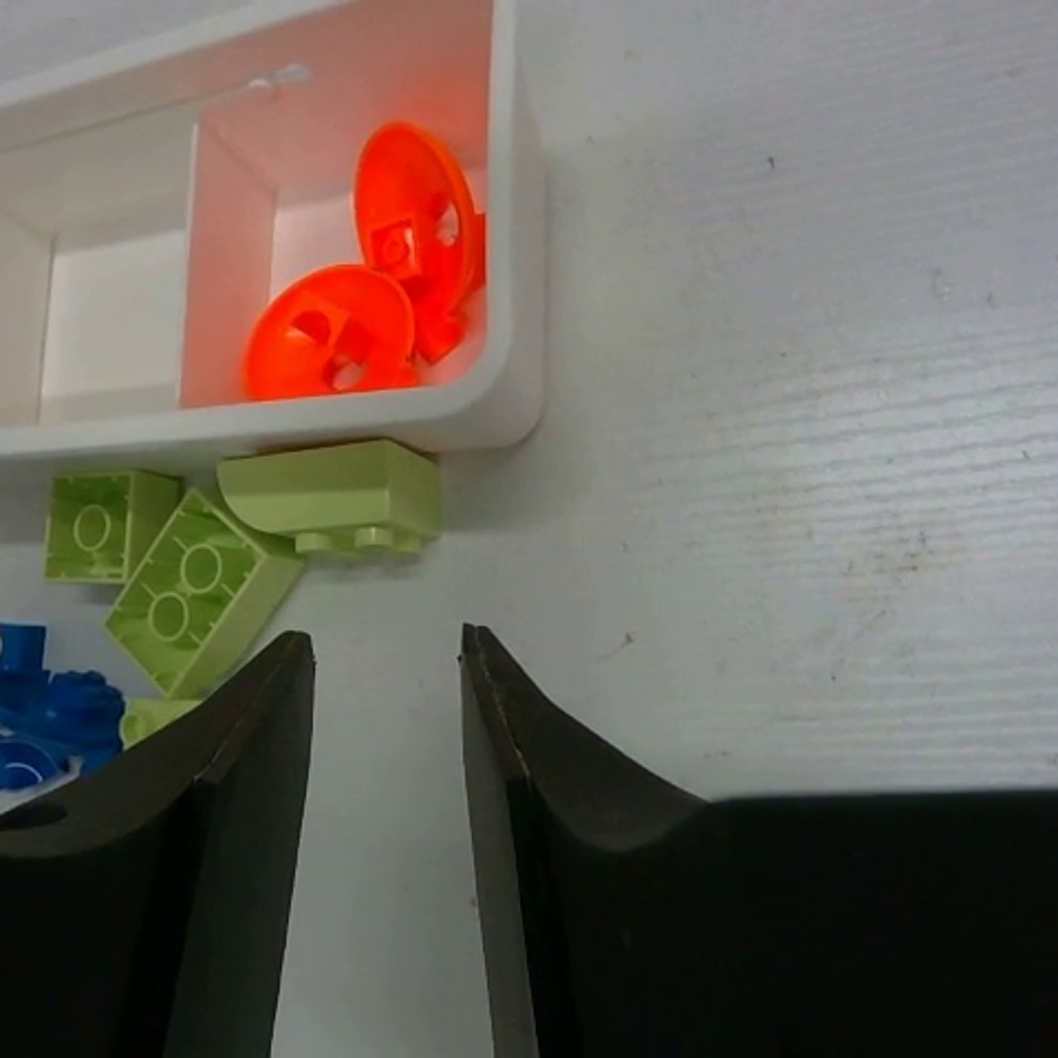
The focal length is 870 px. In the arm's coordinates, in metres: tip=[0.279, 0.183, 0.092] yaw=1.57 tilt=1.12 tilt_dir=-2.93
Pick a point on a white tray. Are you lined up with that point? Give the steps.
White tray: at (95, 221)
Where the gripper would land if lowered vertically: (519, 666)
Error right in the image ≈ -0.126 m
Error up in the image ≈ 0.143 m
Image right, in the arm's axes = (cos(yaw), sin(yaw)) = (cos(1.57), sin(1.57)) = (0.001, 1.000)
Image up, in the arm's axes = (-sin(yaw), cos(yaw)) = (-1.000, 0.001)
Move = error right × image right + error up × image up = -0.126 × (0.001, 1.000) + 0.143 × (-1.000, 0.001) = (-0.143, -0.126) m
Target = tip + move = (0.279, 0.183) + (-0.143, -0.126) = (0.136, 0.057) m
Length of the move = √((-0.143)² + (-0.126)²) = 0.191 m
Lined up (within 0.02 m)? 0.191 ≥ 0.02, so no
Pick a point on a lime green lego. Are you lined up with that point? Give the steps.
Lime green lego: at (364, 497)
Where the gripper would land if lowered vertically: (519, 666)
Error right in the image ≈ -0.025 m
Error up in the image ≈ 0.038 m
Image right, in the arm's axes = (cos(yaw), sin(yaw)) = (cos(1.57), sin(1.57)) = (0.001, 1.000)
Image up, in the arm's axes = (-sin(yaw), cos(yaw)) = (-1.000, 0.001)
Move = error right × image right + error up × image up = -0.025 × (0.001, 1.000) + 0.038 × (-1.000, 0.001) = (-0.038, -0.025) m
Target = tip + move = (0.279, 0.183) + (-0.038, -0.025) = (0.241, 0.158) m
Length of the move = √((-0.038)² + (-0.025)²) = 0.045 m
Lined up (within 0.02 m)? 0.045 ≥ 0.02, so no
